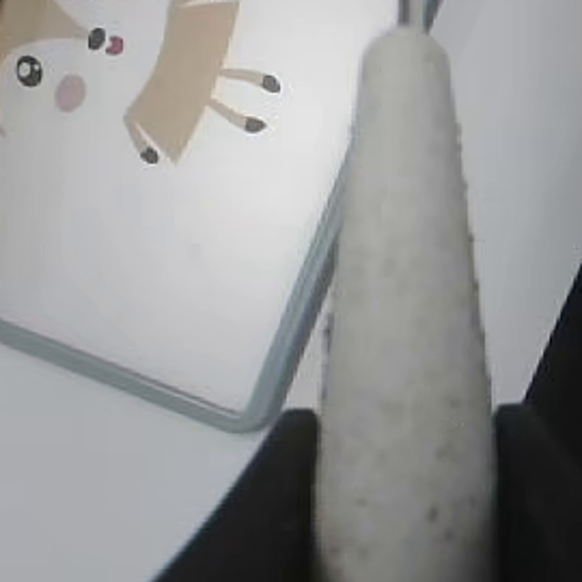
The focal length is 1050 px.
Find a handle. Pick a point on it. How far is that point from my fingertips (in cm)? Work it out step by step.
Where the fingertips would meet: pixel (410, 494), depth ≈ 12.1 cm
Handle: pixel (404, 289), depth ≈ 10.7 cm
Ahead = object depth - fingertip depth = 10.7 - 12.1 = -1.4 cm
Right of the fingertips ≈ -0.1 cm
Down from the fingertips ≈ -2.4 cm
Distance = √(ahead² + right² + down²) = √((-1.4)² + (-0.1)² + (-2.4)²) = 2.8 cm
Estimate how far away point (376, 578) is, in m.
0.094
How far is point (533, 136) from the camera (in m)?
0.371
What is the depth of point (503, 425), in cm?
11.2
